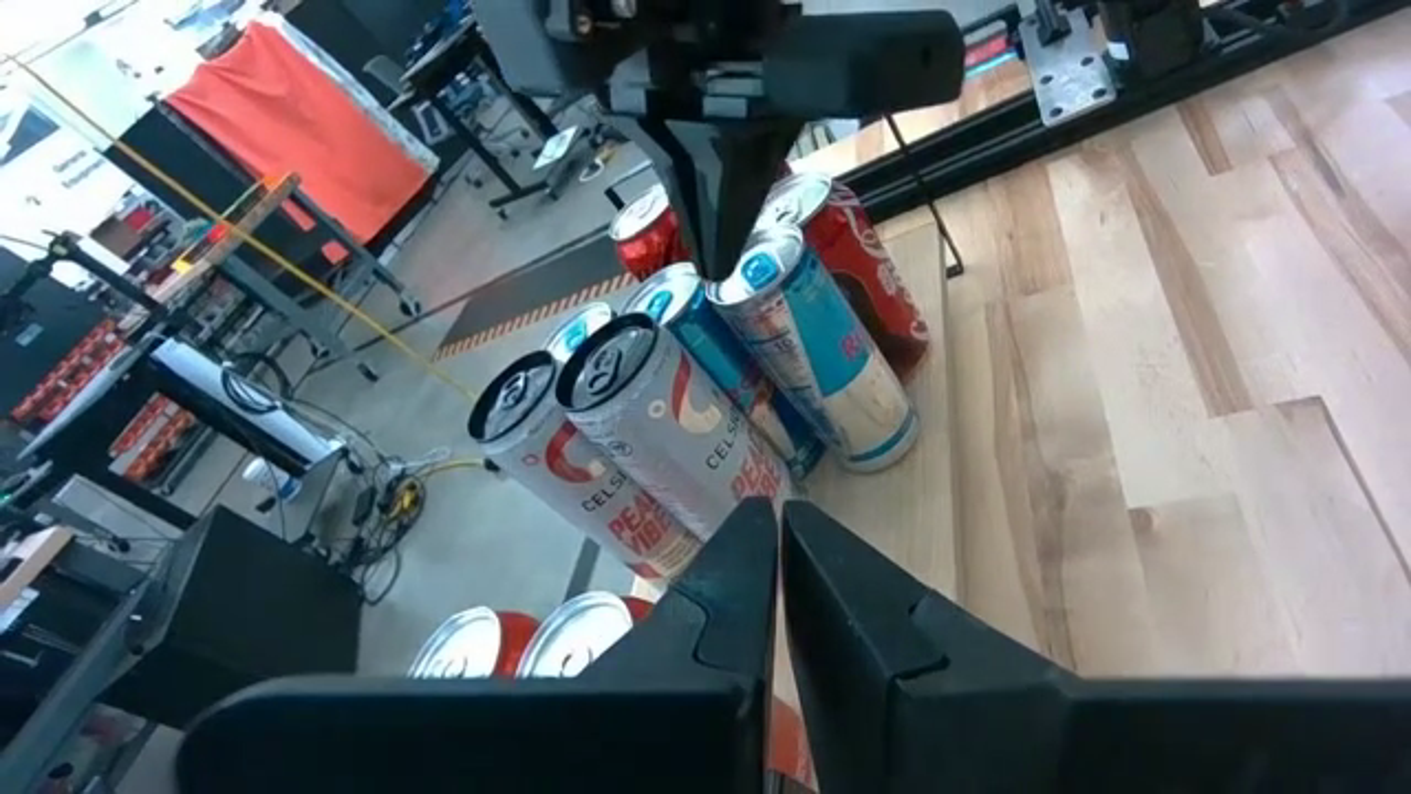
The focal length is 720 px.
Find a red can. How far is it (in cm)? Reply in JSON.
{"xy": [810, 199], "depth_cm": 35.9}
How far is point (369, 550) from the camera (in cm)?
269.9
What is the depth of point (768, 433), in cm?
38.9
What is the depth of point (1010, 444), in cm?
40.1
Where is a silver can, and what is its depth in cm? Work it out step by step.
Position in the image: (640, 395)
Endpoints: (633, 475), (719, 389)
Apparent size = √((719 - 633)² + (475 - 389)²) = 122 px
Actual size ≈ 5.2 cm
Distance from the camera = focal length · actual size / apparent size = 720 · 5.2 / 122 = 30.7 cm
